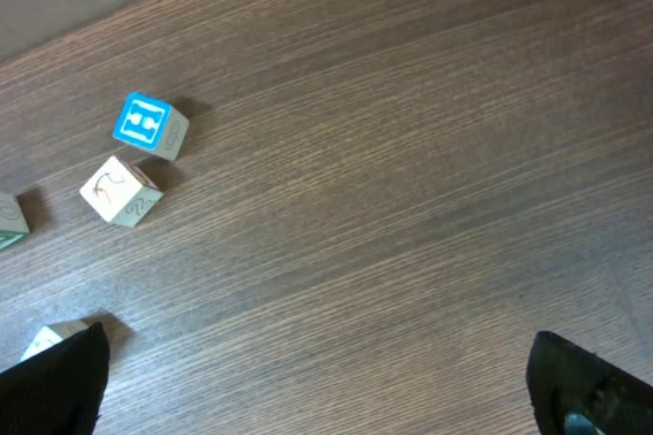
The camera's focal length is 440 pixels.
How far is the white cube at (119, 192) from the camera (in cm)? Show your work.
True span ≈ 3.7 cm
Endpoints: (98, 172), (143, 214)
Span in the image = sqrt((143 - 98)^2 + (214 - 172)^2) = 62 px
Distance = focal length * true span / span in the image = 440 * 3.7 / 62 = 26.3 cm
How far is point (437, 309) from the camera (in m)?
0.259
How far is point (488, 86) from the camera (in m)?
0.280
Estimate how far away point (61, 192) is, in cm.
29.6
